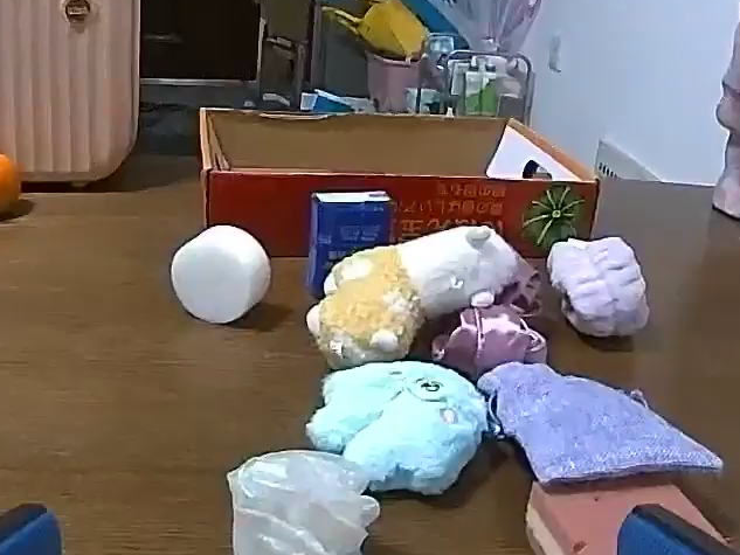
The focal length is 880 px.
Which way, left or right in the camera's view, would the white foam cylinder at (x=219, y=269) move if kicked on the side turned away from the light blue plush?
right
Would the claim 'the light blue plush sits to the left of the white foam cylinder at (x=219, y=269) from the camera's view' be a mistake?
yes
Is the pixel column number of the purple cloth at (x=576, y=427) lower than that of the image's centre column?
no
